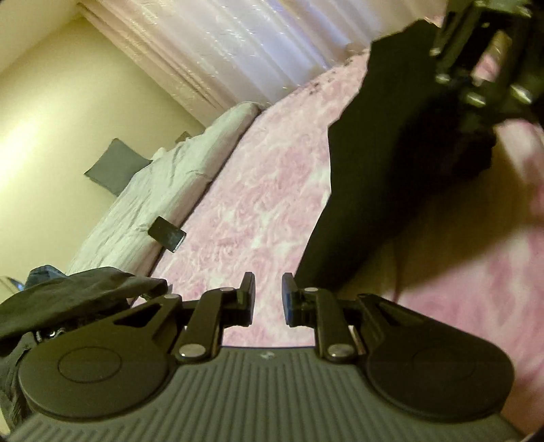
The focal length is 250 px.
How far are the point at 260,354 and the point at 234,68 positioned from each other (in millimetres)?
1986

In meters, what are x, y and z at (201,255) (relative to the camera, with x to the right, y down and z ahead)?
(-0.173, 0.078, 0.619)

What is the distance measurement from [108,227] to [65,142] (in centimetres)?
117.8

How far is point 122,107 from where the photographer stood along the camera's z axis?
193.8 centimetres

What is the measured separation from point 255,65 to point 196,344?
187.7 centimetres

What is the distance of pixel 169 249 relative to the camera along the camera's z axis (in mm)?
827

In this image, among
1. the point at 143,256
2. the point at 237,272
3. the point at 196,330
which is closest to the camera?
the point at 196,330

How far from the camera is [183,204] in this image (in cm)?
94.1

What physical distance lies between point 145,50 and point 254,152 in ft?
6.130

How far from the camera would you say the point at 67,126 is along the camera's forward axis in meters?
1.595

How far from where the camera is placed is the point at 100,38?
5.355 ft

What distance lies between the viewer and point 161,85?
2.038m

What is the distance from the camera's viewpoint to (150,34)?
5.020 feet

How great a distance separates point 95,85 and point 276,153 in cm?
224.3

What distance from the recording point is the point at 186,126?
2.353 metres

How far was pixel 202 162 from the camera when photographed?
3.368 ft

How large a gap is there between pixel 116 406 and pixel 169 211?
0.944m

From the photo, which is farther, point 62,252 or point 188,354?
point 62,252

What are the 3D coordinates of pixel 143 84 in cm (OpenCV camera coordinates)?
(-126.9, -137.5, 205.0)

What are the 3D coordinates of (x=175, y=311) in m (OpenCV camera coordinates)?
(-0.035, 0.032, 0.085)

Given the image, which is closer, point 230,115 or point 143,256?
point 143,256

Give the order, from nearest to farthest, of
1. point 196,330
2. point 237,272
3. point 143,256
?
point 196,330, point 237,272, point 143,256

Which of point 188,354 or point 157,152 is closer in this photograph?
point 188,354
